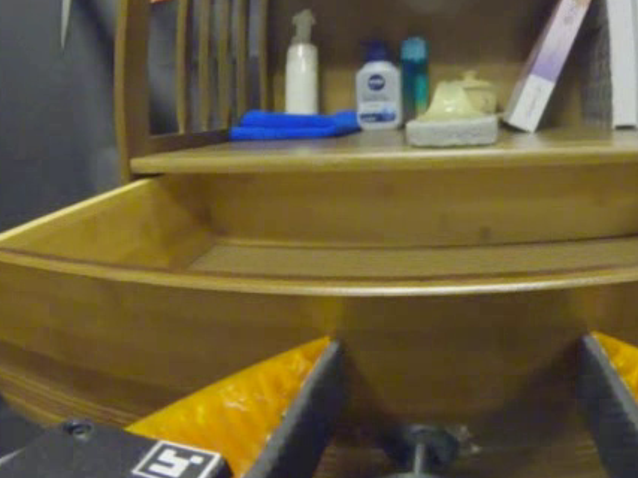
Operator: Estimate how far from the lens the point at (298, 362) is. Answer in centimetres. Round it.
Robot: Looks like 15 cm.
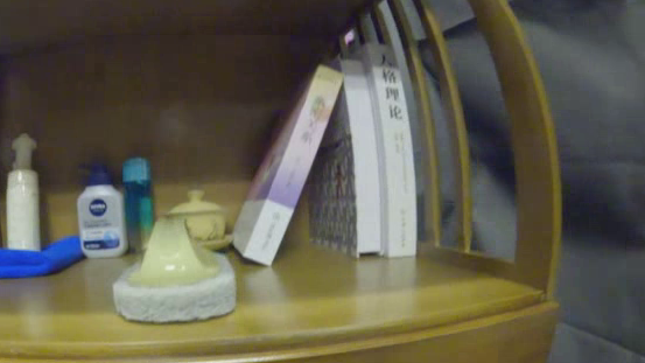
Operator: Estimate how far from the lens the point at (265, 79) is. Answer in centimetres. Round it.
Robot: Looks like 54 cm.
